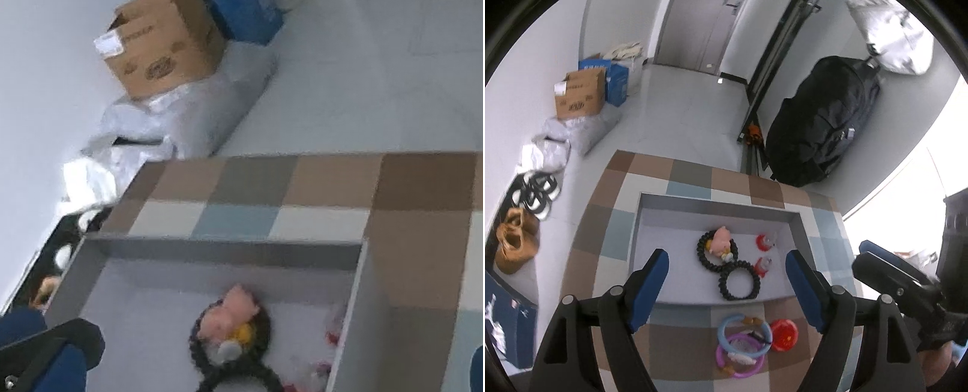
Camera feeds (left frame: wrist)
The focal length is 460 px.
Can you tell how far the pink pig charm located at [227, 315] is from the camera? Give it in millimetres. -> 241 mm
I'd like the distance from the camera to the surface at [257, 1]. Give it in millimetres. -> 1311 mm
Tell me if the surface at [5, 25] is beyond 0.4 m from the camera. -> yes
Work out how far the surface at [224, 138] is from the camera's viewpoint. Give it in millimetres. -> 1131 mm
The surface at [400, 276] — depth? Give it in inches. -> 9.2 in
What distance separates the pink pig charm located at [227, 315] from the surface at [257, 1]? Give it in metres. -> 1.253 m
